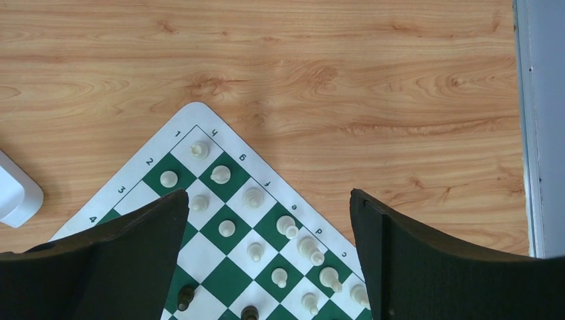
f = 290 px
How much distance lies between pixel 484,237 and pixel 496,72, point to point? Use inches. About 7.6 inches
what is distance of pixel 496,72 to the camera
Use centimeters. About 33.5 centimeters
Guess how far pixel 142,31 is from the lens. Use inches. About 11.0 inches
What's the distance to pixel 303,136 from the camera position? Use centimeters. About 30.0 centimeters
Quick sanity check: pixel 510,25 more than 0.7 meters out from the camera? No
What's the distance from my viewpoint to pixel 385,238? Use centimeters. About 9.9 centimeters
